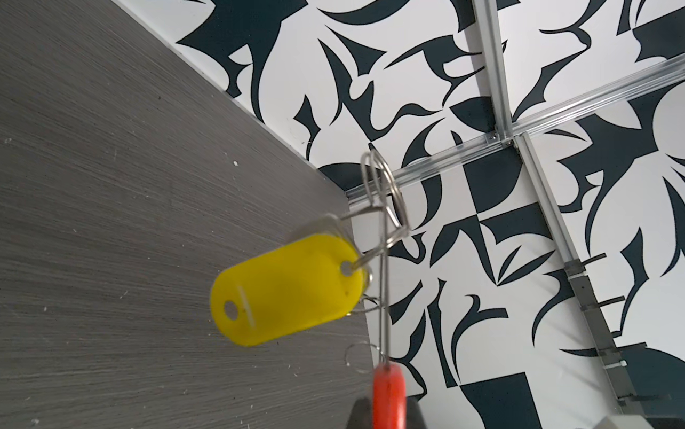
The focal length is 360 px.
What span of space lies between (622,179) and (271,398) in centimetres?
76.4

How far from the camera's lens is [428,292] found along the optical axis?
812 mm

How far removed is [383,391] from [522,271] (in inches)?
30.13

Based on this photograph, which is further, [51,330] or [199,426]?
[199,426]

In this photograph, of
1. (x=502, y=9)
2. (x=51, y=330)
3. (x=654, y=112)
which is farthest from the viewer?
(x=654, y=112)

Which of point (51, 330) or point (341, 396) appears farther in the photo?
point (341, 396)

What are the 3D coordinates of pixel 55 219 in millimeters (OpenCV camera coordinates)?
(-228, 4, 318)

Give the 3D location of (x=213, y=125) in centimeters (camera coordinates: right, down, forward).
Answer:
(-17.9, -11.8, 53.4)

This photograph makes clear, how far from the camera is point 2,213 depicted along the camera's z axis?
289 mm

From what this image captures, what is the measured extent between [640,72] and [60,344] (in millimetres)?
1012

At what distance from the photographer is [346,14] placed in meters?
0.53

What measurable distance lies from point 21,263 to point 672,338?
2.900ft

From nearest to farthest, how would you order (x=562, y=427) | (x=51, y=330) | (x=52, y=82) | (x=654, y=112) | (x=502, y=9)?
(x=51, y=330)
(x=52, y=82)
(x=502, y=9)
(x=562, y=427)
(x=654, y=112)

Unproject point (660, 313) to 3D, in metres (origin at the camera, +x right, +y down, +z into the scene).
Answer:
(0.583, 0.170, 0.591)

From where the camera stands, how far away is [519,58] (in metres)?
0.64

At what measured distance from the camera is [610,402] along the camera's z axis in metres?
0.59

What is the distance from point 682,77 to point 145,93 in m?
0.99

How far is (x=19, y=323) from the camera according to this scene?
276mm

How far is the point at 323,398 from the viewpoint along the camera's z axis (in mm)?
559

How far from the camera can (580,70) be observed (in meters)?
0.68

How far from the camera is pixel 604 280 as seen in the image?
2.129 feet

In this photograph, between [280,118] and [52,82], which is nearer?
[52,82]

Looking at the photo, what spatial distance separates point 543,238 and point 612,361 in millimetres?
247
